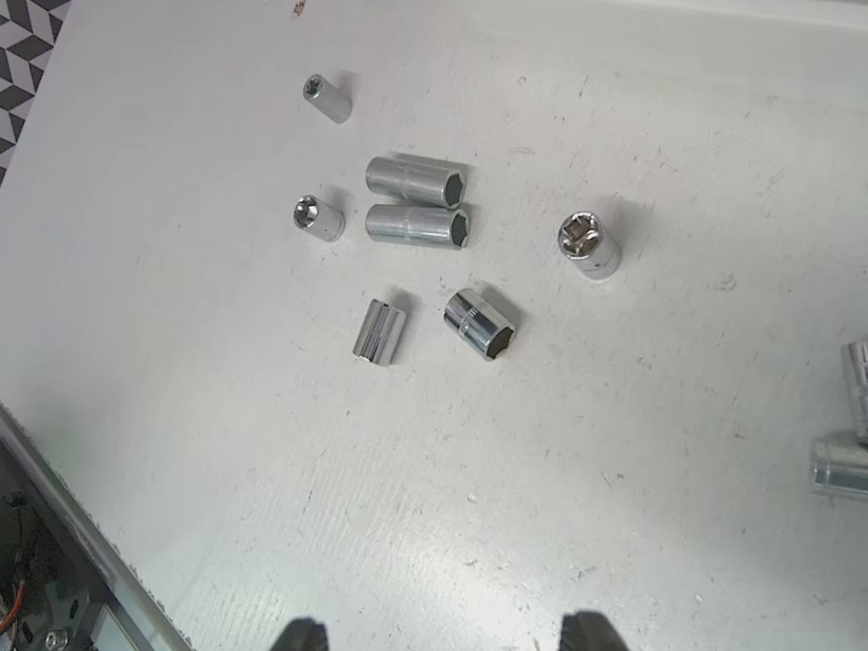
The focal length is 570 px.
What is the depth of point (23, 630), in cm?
33.8
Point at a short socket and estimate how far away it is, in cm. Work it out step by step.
Location: (589, 248)
Edges: (566, 218), (609, 275)
Span in the image = √((609 - 566)² + (275 - 218)²) = 71 px
True span ≈ 2.4 cm
Depth = focal length · true span / span in the image = 570 · 2.4 / 71 = 19.3 cm
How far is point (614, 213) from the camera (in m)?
0.21
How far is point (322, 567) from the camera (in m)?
0.25
